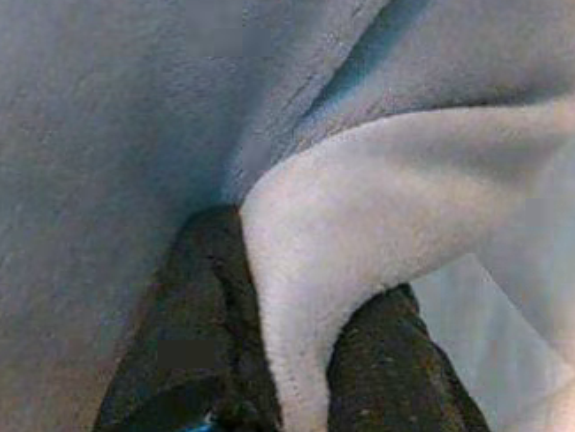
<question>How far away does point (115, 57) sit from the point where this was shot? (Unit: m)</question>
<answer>0.079 m</answer>
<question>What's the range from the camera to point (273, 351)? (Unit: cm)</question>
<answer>6.8 cm</answer>
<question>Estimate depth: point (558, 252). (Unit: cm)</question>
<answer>25.4 cm</answer>
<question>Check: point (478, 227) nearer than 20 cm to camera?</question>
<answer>Yes</answer>
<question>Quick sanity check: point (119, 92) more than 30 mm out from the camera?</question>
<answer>Yes</answer>
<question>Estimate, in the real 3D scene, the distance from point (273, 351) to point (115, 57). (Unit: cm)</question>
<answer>3.7 cm</answer>
